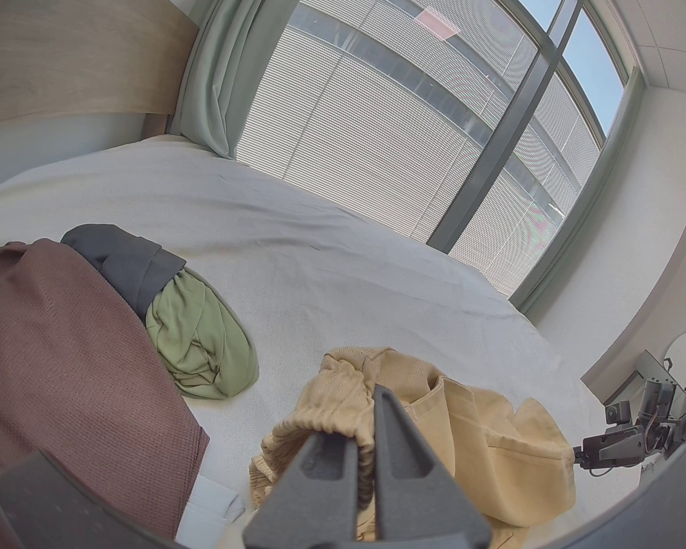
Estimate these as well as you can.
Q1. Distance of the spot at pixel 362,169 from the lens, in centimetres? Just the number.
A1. 116.1

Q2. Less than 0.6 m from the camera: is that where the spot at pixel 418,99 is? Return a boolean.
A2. False

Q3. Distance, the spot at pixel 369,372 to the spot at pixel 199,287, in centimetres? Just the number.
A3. 23.8

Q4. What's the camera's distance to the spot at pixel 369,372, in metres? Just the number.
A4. 0.081

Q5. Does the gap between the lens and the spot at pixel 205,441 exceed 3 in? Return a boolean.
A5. True

